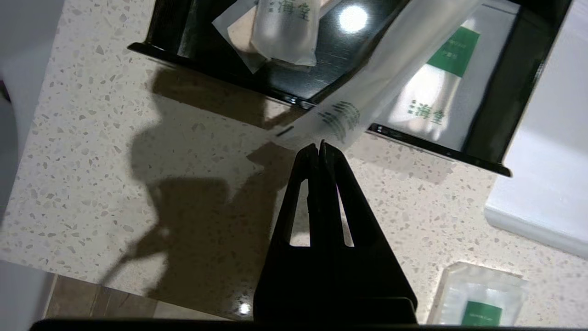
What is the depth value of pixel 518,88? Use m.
About 0.177 meters.
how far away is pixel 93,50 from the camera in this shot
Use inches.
Close to 7.3 inches.
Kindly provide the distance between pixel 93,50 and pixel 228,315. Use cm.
It comes to 19.9 centimeters.
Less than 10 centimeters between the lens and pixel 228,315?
no
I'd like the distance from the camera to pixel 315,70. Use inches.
Pixel 315,70 sits about 7.5 inches away.
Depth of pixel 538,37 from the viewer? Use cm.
17.4 centimeters or so.
